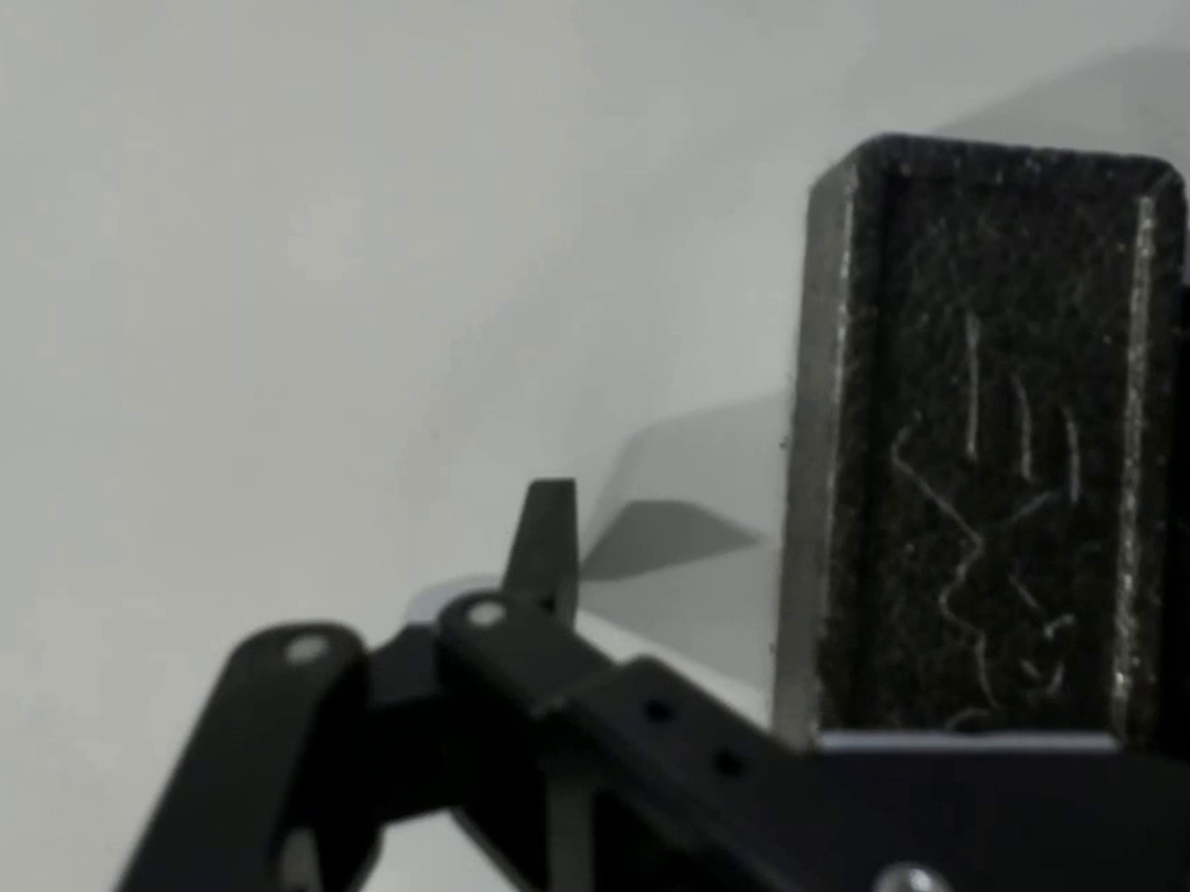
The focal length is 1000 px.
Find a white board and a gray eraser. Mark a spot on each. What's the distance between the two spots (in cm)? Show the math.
White board: pixel (252, 318), depth ≈ 16.0 cm
Gray eraser: pixel (1003, 455), depth ≈ 14.3 cm
Offset across the image ≈ 11.6 cm
Depth offset = 16.0 - 14.3 = 1.7 cm
Straight-line distance = sqrt(offset across the image^2 + depth offset^2) = sqrt(11.6^2 + 1.7^2) = 11.7 cm
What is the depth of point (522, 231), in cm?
16.4
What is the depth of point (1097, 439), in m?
0.143
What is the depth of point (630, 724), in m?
0.089
